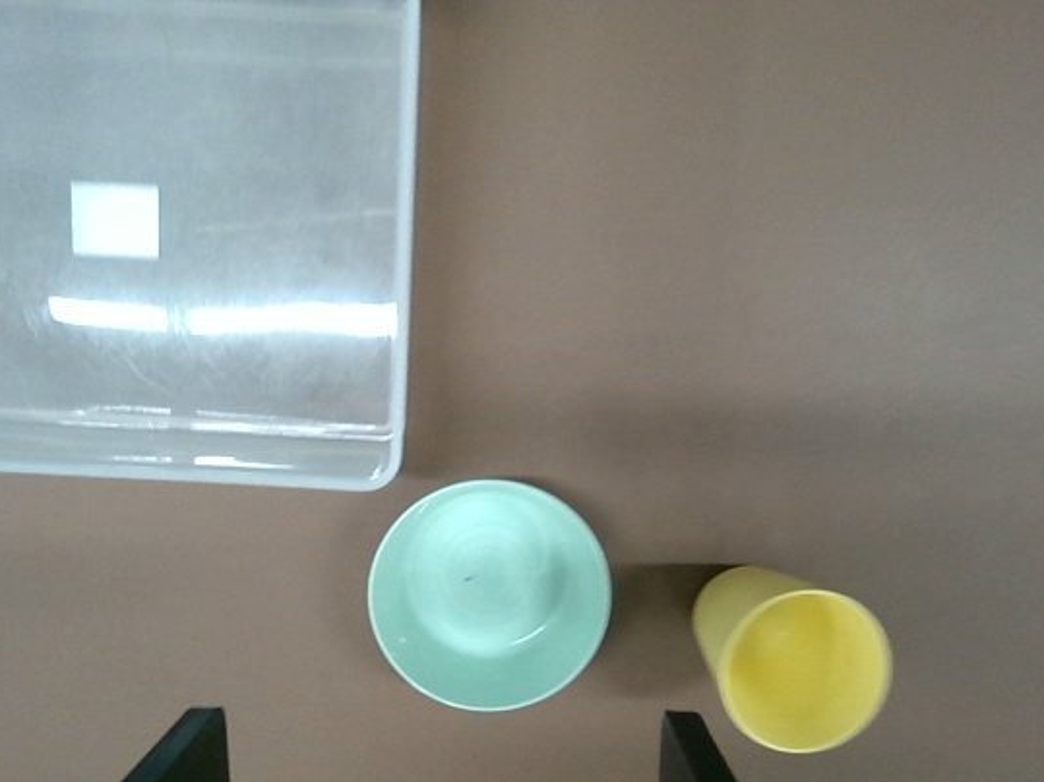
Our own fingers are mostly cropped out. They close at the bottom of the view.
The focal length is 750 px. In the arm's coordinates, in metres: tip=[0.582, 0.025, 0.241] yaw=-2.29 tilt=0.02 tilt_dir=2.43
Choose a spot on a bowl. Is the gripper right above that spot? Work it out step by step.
Bowl: at (489, 595)
Going straight down, the gripper lands at: (472, 538)
Error right in the picture ~ 0.008 m
Error up in the picture ~ -0.032 m
Picture right, in the arm's axes = (cos(yaw), sin(yaw)) = (cos(-2.29), sin(-2.29)) = (-0.659, -0.752)
Picture up, in the arm's axes = (-sin(yaw), cos(yaw)) = (0.752, -0.659)
Move = error right * picture right + error up * picture up = 0.008 * (-0.659, -0.752) + (-0.032) * (0.752, -0.659) = (-0.029, 0.015) m
New position = tip + move = (0.582, 0.025) + (-0.029, 0.015) = (0.553, 0.040) m
Distance to move = sqrt((-0.029)**2 + 0.015**2) = 0.033 m
Lined up (within 0.02 m)? 0.033 >= 0.02, so no
